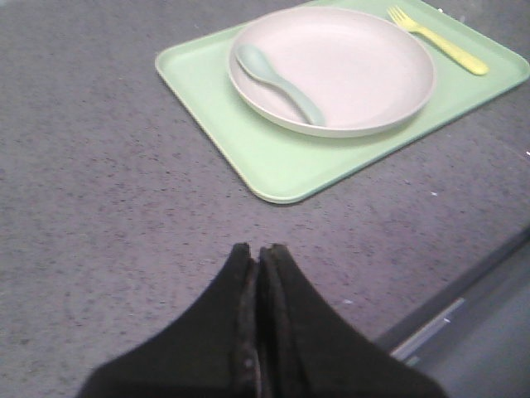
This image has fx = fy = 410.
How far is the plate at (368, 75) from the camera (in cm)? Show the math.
Real span ~ 22.0 cm
Edges: (228, 72), (435, 72)
Span in the image = 435 - 228 = 207 px
Depth = focal length * real span / span in the image = 410 * 22.0 / 207 = 43.6 cm
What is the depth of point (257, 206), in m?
0.356
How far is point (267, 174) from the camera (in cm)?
37.7
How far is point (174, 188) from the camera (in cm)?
36.9
